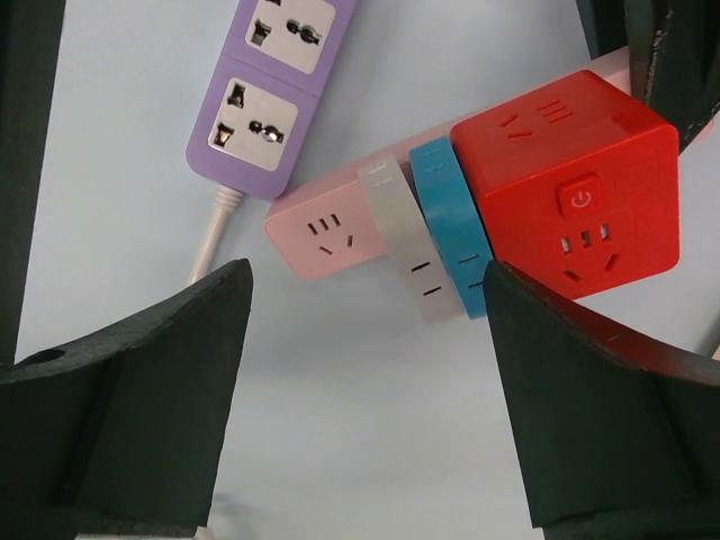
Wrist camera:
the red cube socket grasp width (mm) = 58
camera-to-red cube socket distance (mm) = 127
